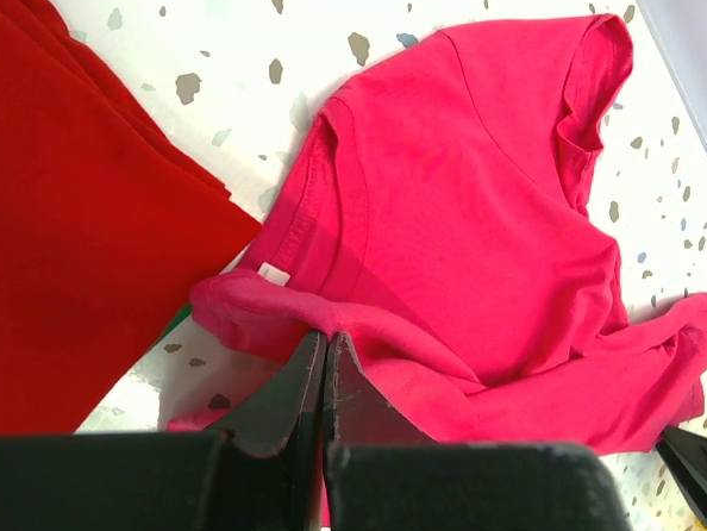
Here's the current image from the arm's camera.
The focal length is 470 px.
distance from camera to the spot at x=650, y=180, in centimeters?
I'd say 45.5 centimeters.
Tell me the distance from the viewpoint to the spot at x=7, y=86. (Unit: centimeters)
Somewhere near 17.7 centimeters.
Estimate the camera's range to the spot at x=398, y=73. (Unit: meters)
Depth: 0.287 meters.
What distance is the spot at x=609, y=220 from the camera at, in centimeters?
Its depth is about 43.0 centimeters.
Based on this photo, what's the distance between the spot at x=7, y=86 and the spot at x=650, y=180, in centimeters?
Roughly 51.0 centimeters.
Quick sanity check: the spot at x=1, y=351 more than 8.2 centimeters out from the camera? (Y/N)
Y
